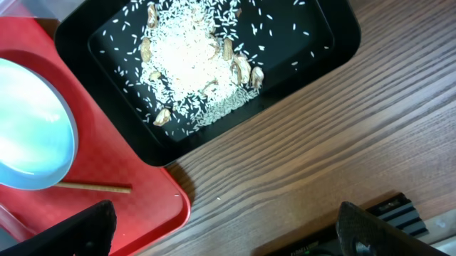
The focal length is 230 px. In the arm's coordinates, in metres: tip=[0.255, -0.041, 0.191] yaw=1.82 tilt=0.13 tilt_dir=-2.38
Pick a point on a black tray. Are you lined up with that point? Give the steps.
Black tray: at (323, 17)
Spot straight below the gripper: (237, 105)
Gap right in the picture ≈ 0.091 m
Gap up in the picture ≈ 0.099 m
Picture right, in the arm's axes = (cos(yaw), sin(yaw)) = (cos(1.82), sin(1.82)) = (-0.247, 0.969)
Picture up, in the arm's axes = (-sin(yaw), cos(yaw)) = (-0.969, -0.247)
Move = gap right · picture right + gap up · picture up = 0.091 · (-0.247, 0.969) + 0.099 · (-0.969, -0.247) = (-0.118, 0.064) m
Goal = tip + move = (0.255, -0.041) + (-0.118, 0.064) = (0.137, 0.023) m
Length of the move = √((-0.118)² + 0.064²) = 0.134 m
Lined up (within 0.02 m)? 0.134 ≥ 0.02, so no
